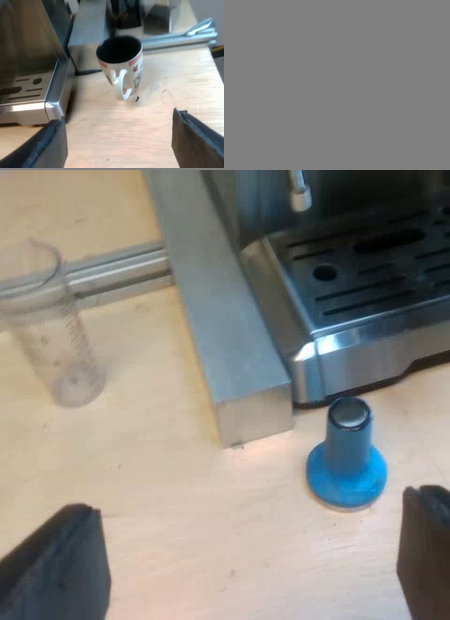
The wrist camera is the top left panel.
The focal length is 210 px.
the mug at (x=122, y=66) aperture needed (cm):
7.5
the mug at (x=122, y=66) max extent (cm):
11.8
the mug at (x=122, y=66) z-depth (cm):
35.4
